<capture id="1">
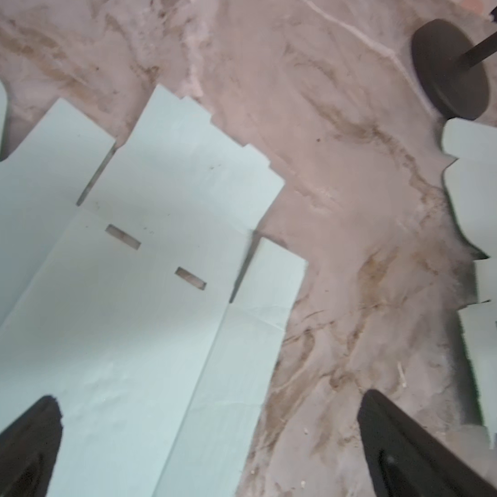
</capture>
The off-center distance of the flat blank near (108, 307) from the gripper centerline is 0.051 m left.
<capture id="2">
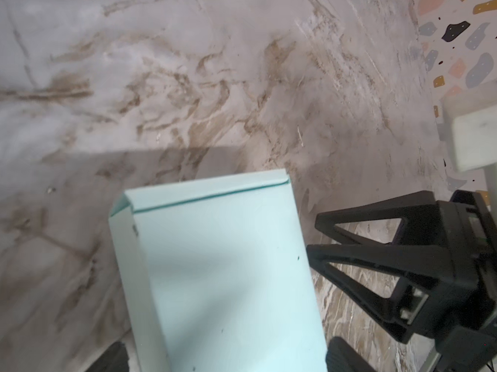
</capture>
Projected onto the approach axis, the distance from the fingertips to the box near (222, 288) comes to 0.030 m.
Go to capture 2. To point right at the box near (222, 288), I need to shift 0.001 m left and 0.005 m up.
